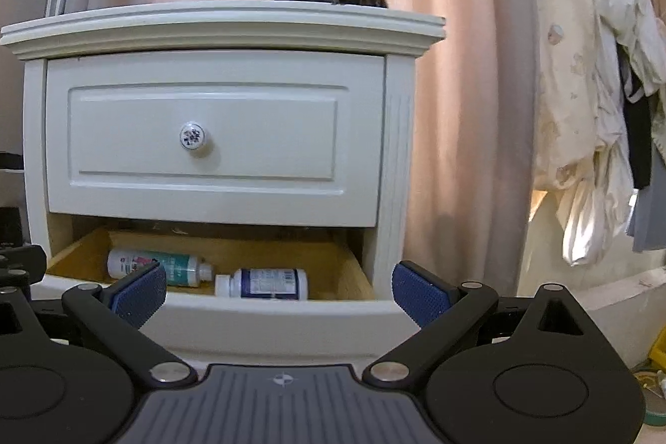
[request] Destination is the bottom drawer at pixel <341, 324>. Moving the top drawer at pixel <291, 125> there: closer to the camera or farther from the camera?
[reply] closer
[request] Is the width of the top drawer at pixel <291, 125> greater than 80 millimetres? (Y/N)
[reply] Y
[request] Given the bottom drawer at pixel <341, 324>, is the top drawer at pixel <291, 125> down or up from it in the picture?
[reply] up
